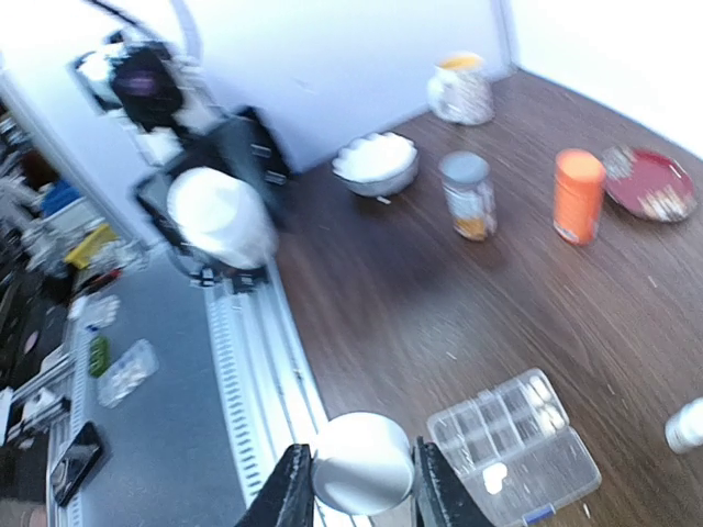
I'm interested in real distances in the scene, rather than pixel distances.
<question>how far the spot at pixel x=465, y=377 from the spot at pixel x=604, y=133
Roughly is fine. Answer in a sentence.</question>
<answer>The spot at pixel x=604, y=133 lies at a distance from the spot at pixel x=465, y=377 of about 51cm.</answer>
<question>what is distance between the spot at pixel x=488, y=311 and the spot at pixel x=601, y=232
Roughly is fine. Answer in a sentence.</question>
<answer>The distance of the spot at pixel x=488, y=311 from the spot at pixel x=601, y=232 is about 20cm.</answer>
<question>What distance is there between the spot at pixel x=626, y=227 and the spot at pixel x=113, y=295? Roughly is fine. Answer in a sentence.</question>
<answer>The distance from the spot at pixel x=626, y=227 to the spot at pixel x=113, y=295 is 97cm.</answer>
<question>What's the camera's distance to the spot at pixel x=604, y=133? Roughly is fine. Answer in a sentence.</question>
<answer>Along the camera's viewing axis, the spot at pixel x=604, y=133 is 54cm out.</answer>
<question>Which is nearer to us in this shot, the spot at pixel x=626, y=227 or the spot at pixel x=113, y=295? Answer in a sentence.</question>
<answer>Of the spot at pixel x=626, y=227 and the spot at pixel x=113, y=295, nearest the camera position is the spot at pixel x=626, y=227.</answer>
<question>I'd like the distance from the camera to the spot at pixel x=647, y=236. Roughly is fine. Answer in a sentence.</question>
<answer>The depth of the spot at pixel x=647, y=236 is 39cm.</answer>
